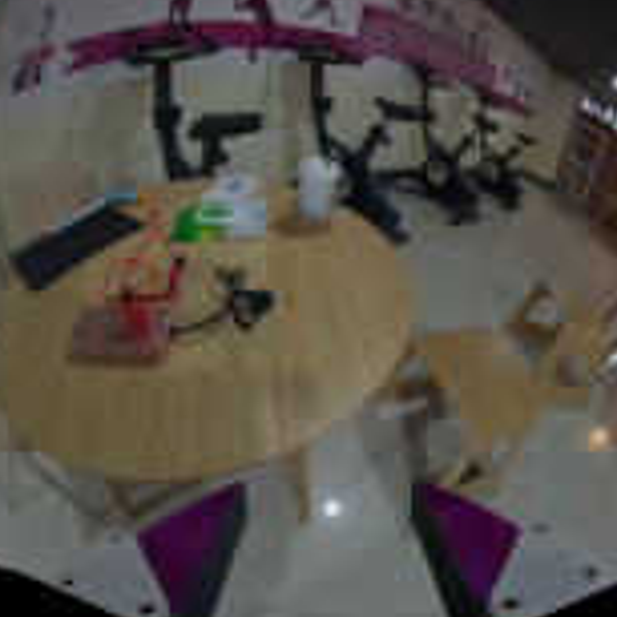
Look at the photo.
Of the surface at 360,441 and the round wooden table @ 284,356, which is a longer way from the camera?
the surface at 360,441
Is the surface at 219,413 more remote from the camera than the surface at 348,94?
nope
Let me know the depth of the surface at 348,171.
88 inches
